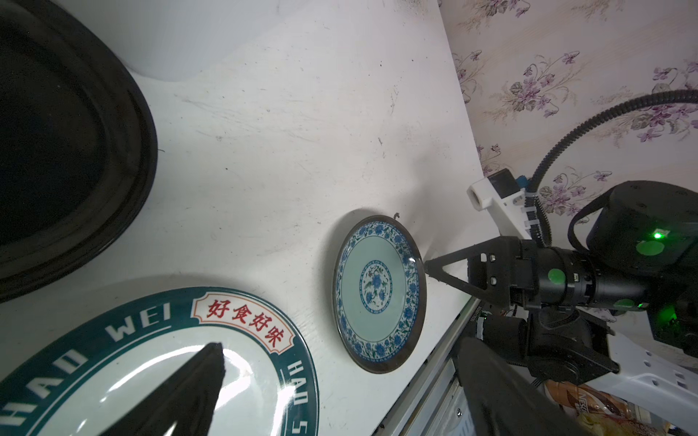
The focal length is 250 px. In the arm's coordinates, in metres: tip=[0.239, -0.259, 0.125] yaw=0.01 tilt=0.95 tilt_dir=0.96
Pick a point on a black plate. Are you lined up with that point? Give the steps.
Black plate: pixel (78, 146)
Spot straight below the gripper: (246, 325)
Gap right in the picture: about -0.101 m
Gap up in the picture: about 0.095 m
Picture right, in the arm's axes = (cos(yaw), sin(yaw)) = (cos(0.01), sin(0.01)) = (1.000, 0.010)
Picture up, in the arm's axes = (-sin(yaw), cos(yaw)) = (-0.010, 1.000)
Move = gap right * picture right + gap up * picture up = -0.101 * (1.000, 0.010) + 0.095 * (-0.010, 1.000) = (-0.102, 0.094) m
Target = tip + move = (0.239, -0.259) + (-0.102, 0.094) = (0.137, -0.165) m
Distance to move = sqrt((-0.102)^2 + 0.094^2) = 0.139 m
Lined up (within 0.02 m)? 0.139 >= 0.02, so no
